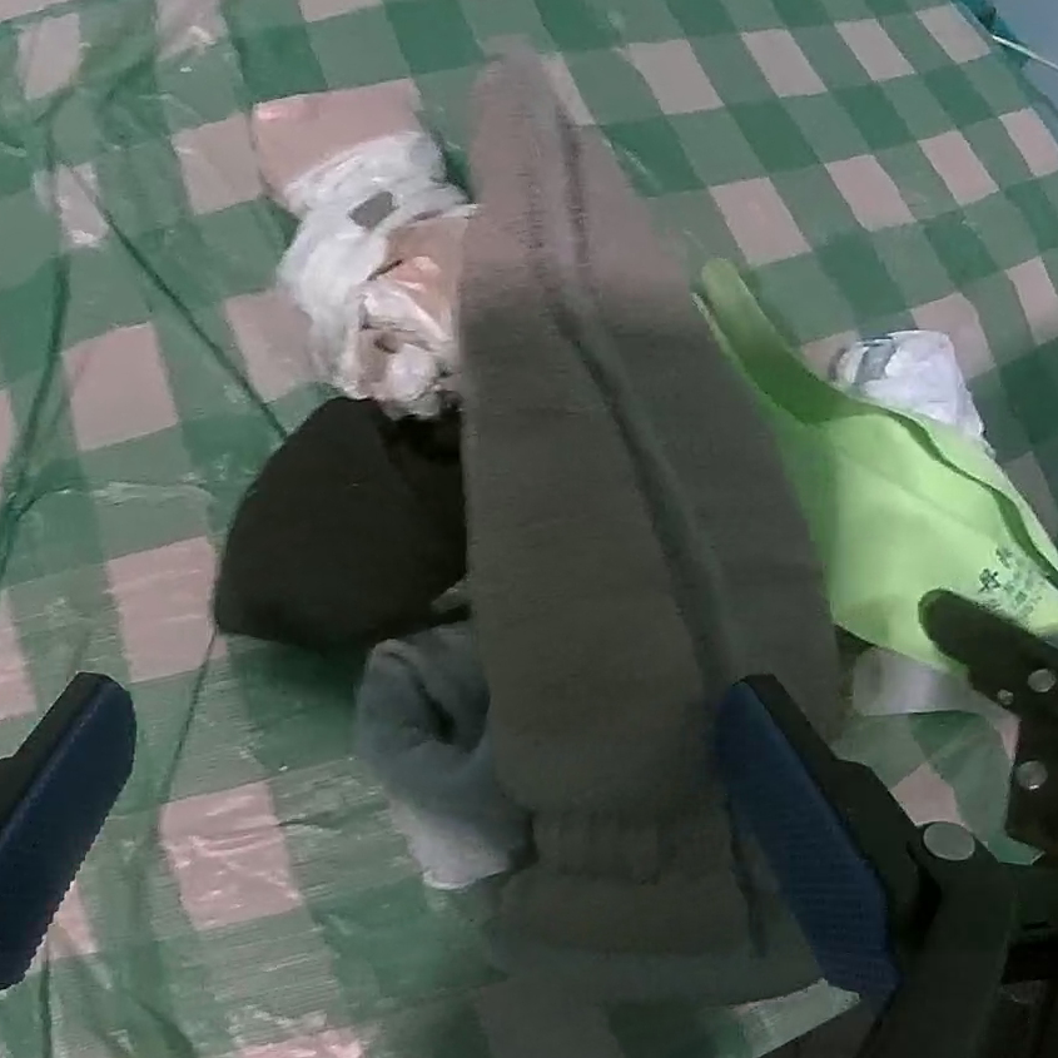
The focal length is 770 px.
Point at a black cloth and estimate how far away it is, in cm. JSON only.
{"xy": [347, 537], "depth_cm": 15.5}
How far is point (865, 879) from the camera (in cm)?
6.3
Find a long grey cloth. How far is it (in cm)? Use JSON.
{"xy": [646, 566], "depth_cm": 12.1}
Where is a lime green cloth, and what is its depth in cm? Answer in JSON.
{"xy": [910, 508], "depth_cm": 16.6}
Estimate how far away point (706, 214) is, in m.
0.248
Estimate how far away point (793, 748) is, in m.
0.086
